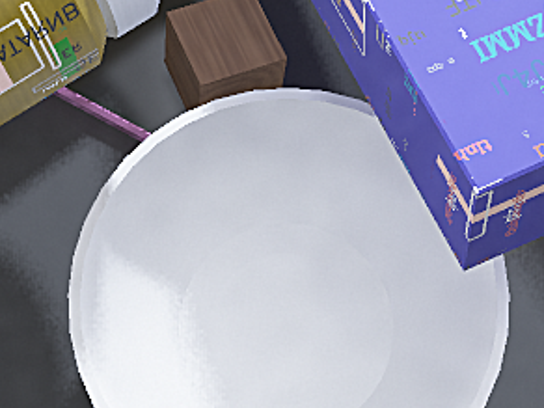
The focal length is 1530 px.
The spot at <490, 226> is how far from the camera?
0.349m.
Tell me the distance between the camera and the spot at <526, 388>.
0.447m.
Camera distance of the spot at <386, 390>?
0.436m.
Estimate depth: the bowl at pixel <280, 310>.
0.446m.
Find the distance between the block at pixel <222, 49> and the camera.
0.433m.
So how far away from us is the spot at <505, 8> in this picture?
0.348m.
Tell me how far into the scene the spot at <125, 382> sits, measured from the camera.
0.418m.
